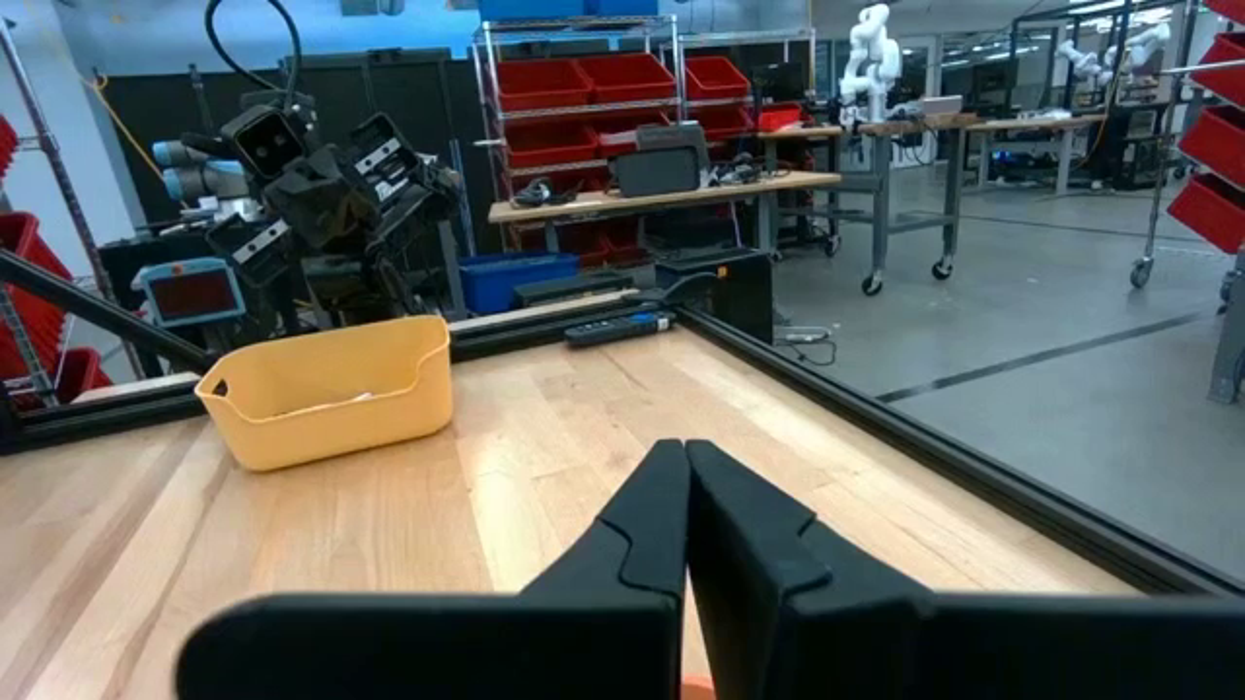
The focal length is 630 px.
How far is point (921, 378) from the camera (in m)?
2.592
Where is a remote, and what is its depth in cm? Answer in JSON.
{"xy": [642, 323], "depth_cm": 75.8}
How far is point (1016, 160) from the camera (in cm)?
622.1
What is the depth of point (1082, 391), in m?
2.334
